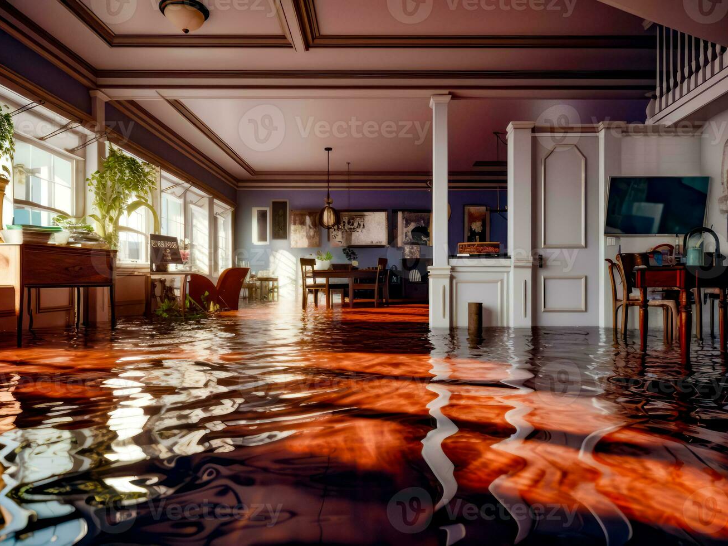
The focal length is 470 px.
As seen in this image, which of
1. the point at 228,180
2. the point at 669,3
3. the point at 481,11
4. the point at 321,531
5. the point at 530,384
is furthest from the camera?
the point at 228,180

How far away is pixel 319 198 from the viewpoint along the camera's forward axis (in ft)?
40.1

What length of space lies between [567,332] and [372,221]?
306 inches

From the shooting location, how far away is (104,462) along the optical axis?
4.62ft

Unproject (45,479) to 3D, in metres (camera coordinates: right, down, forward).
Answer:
(-0.85, 0.55, 1.29)

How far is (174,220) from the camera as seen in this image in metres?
9.23

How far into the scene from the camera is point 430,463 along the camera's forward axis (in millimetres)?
1387

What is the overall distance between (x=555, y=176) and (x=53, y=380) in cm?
540

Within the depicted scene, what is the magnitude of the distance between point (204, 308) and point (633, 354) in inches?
236

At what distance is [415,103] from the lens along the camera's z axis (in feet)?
23.1

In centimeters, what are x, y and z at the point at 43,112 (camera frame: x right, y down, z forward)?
(-349, -175, 528)

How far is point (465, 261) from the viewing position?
569 centimetres

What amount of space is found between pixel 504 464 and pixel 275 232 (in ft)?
37.1

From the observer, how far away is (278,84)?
585 cm

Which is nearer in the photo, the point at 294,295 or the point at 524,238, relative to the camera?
the point at 524,238

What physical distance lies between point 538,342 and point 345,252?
8326 mm

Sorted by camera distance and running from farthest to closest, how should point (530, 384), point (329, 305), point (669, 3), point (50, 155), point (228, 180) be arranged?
point (228, 180)
point (329, 305)
point (50, 155)
point (669, 3)
point (530, 384)

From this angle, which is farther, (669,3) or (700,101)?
(700,101)

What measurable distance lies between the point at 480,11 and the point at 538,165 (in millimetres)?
1924

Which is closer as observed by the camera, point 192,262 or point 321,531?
point 321,531

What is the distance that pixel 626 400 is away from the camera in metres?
2.07

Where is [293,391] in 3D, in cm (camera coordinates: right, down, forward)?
(-34, 57, 227)

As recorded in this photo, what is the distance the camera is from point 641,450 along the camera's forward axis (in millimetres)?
1469
